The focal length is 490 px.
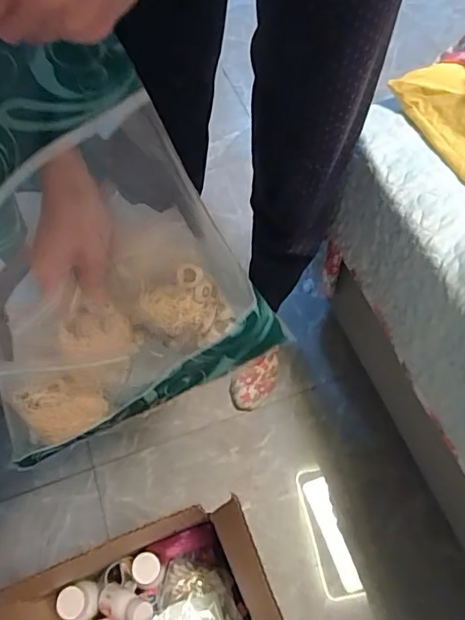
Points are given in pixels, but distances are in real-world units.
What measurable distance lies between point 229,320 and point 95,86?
235 mm

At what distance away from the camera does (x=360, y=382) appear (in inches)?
37.42

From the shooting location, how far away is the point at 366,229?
665mm

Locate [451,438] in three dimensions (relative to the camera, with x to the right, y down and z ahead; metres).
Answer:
(0.262, 0.154, 0.624)

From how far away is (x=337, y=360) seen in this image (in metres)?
0.99

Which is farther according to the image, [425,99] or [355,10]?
[425,99]

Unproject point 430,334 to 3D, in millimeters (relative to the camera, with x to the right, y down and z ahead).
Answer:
(230, 28, 600)

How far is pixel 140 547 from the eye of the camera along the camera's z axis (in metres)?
0.74

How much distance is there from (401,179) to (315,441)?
0.52m

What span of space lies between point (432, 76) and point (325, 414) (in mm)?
595

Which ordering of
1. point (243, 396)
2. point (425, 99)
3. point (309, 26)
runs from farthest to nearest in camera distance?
1. point (243, 396)
2. point (425, 99)
3. point (309, 26)

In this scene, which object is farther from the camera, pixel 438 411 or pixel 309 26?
pixel 438 411

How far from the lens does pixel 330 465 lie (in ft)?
2.99

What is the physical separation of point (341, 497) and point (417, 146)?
59.2 centimetres

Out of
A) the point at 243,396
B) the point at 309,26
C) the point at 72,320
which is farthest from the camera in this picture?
the point at 243,396

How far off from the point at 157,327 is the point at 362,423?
59.1 centimetres

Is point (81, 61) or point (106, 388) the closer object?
point (81, 61)

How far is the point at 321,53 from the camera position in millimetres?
462

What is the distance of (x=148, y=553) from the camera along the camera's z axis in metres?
0.72

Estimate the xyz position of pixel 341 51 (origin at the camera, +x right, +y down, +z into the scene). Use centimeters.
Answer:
(9.9, -23.6, 44.8)

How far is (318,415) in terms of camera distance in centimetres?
95.2

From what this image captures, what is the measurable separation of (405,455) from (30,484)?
2.181 feet

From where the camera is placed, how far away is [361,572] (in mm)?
827
